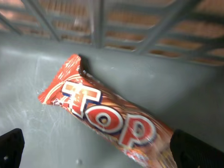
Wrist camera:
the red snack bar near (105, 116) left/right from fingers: 8 millimeters to the right.
